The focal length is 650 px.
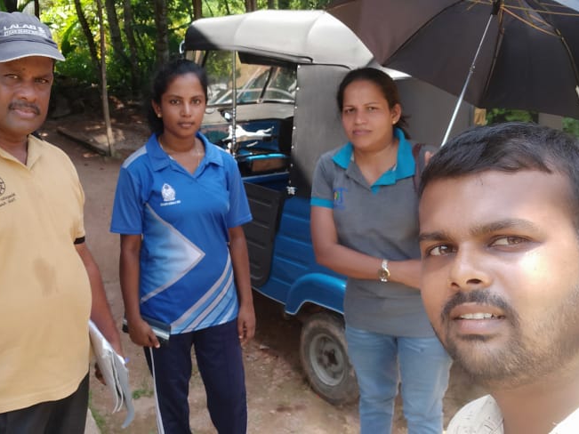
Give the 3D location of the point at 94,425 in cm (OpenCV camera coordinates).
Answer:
(-103, 110, 338)

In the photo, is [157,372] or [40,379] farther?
[157,372]

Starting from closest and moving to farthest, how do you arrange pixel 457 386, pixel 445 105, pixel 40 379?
pixel 40 379, pixel 445 105, pixel 457 386

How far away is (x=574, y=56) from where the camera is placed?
8.38 feet

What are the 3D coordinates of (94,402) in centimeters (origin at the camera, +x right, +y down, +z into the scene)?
(-117, 112, 385)

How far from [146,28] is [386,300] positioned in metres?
10.9

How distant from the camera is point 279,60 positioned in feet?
13.3

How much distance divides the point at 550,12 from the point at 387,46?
60 centimetres

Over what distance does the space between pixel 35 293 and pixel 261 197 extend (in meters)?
2.39

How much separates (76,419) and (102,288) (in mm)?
475

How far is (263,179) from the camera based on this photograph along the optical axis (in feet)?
14.5

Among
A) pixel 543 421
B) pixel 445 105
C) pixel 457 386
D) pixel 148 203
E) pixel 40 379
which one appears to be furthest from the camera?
pixel 457 386

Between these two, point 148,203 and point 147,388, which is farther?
point 147,388

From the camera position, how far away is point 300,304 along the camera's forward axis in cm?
384

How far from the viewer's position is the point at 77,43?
46.2ft

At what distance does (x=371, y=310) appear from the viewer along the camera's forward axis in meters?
2.53

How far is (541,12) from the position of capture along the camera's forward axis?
2361 mm

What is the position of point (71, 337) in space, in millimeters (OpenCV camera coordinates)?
(-671, 372, 1964)

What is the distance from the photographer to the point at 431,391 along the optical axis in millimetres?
2542

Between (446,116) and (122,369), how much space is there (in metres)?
2.17

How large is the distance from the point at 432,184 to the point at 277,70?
126 inches

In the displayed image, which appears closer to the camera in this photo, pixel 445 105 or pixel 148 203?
pixel 148 203

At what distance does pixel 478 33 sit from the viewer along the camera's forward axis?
2565mm
